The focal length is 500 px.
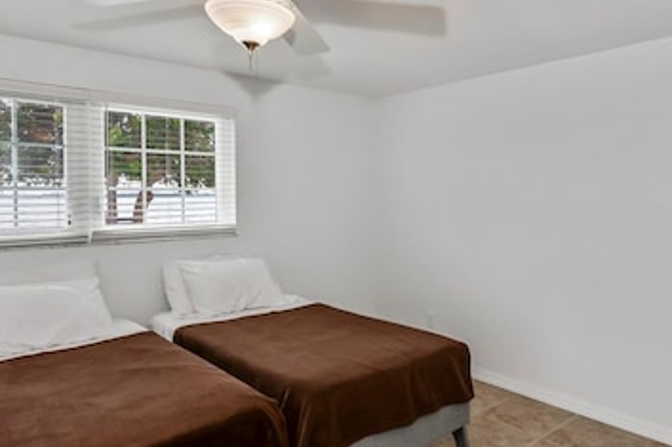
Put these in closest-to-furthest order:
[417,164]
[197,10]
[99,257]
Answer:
[197,10] → [99,257] → [417,164]

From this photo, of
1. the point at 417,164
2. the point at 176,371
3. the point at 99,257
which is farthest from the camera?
the point at 417,164

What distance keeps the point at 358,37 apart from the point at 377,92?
1.43m

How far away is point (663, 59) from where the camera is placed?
259 cm

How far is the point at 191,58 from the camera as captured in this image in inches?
134

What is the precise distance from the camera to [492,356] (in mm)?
3570

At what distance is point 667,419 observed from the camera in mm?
2573

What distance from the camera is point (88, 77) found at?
3270 millimetres

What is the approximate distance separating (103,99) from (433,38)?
2.02 metres

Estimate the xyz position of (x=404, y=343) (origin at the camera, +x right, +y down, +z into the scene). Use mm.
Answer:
(360, 607, 2481)

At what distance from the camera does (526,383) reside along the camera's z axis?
332cm

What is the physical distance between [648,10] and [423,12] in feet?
3.48

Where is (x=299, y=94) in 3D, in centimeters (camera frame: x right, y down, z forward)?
(-25, -103, 412)

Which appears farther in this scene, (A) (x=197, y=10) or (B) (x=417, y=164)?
(B) (x=417, y=164)

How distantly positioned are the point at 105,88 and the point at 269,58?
3.31ft

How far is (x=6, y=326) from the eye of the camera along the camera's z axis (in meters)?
2.61

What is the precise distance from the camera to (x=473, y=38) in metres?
2.77

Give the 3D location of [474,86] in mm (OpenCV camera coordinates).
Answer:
(1047, -1007, 3638)

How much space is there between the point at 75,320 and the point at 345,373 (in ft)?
5.00

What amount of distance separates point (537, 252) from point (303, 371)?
1.91 metres

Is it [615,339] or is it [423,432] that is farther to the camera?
[615,339]

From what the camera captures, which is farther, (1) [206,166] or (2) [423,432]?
(1) [206,166]

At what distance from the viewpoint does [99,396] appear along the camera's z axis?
197cm
